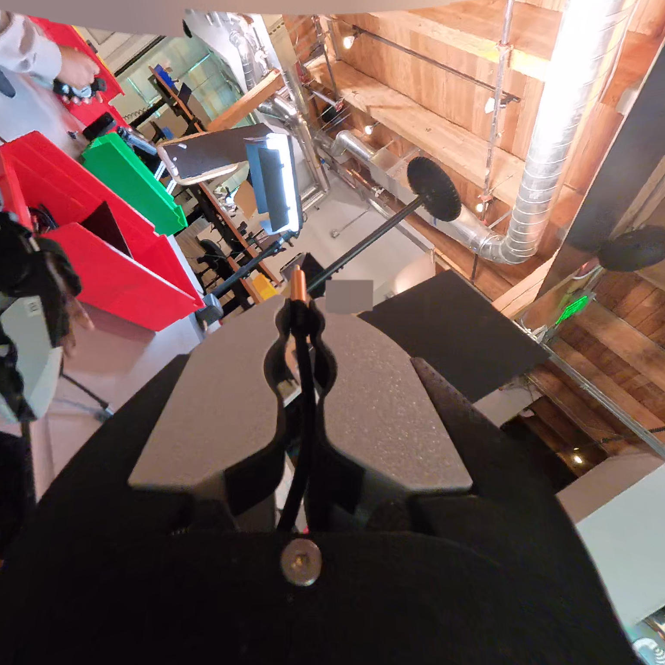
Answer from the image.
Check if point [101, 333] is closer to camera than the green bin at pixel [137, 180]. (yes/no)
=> yes
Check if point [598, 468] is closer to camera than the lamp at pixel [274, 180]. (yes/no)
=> no
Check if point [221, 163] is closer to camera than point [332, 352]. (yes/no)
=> no
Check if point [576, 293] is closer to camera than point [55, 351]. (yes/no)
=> no
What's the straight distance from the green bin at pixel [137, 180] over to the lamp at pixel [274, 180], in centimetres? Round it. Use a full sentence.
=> Measured in 3D, the distance from the green bin at pixel [137, 180] to the lamp at pixel [274, 180] is 37 cm.
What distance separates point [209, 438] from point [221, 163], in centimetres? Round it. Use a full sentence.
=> The direct distance between point [209, 438] and point [221, 163] works out to 136 cm.
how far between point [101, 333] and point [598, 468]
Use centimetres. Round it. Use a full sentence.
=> The distance separating point [101, 333] and point [598, 468] is roughly 657 cm.
